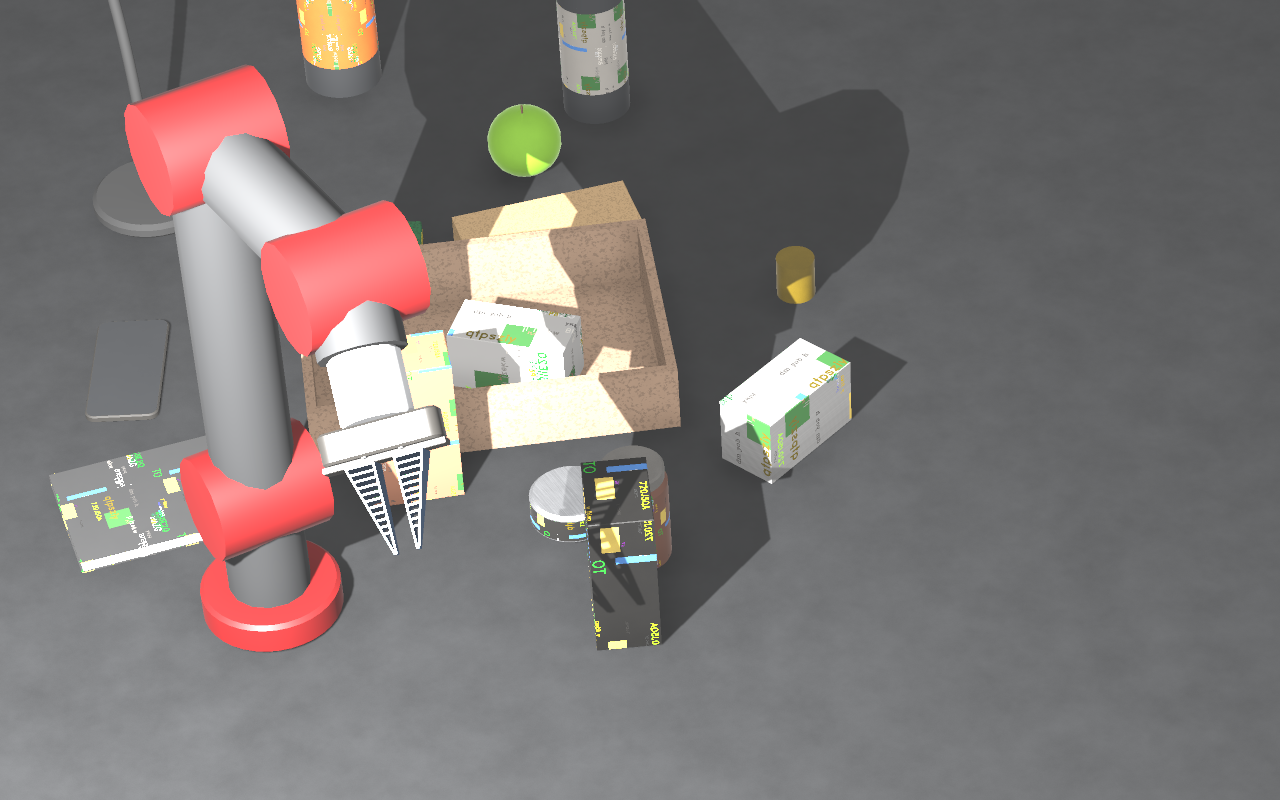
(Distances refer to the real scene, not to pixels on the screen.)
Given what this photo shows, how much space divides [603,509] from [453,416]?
271mm

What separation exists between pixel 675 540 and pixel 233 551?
0.461 m

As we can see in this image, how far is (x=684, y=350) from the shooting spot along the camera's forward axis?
4245 millimetres

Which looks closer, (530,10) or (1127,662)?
(1127,662)

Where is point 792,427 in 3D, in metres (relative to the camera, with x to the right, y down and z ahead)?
(0.154, 0.028, 4.058)

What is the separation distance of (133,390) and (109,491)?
0.552 feet

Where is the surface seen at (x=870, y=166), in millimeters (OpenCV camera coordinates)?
(257, -260, 4478)

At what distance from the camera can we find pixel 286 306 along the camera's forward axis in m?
3.512

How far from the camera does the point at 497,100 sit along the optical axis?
15.126ft

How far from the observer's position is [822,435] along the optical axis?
411.1cm

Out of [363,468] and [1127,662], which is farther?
[1127,662]

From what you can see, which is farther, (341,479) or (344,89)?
(344,89)

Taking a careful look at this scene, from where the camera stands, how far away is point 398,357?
349.8cm

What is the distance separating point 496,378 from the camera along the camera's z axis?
4188mm

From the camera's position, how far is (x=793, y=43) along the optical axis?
15.318 ft

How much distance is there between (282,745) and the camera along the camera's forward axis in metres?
3.817

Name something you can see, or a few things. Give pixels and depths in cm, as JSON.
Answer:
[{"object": "can", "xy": [559, 505], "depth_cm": 401.0}]

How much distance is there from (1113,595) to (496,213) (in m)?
0.867
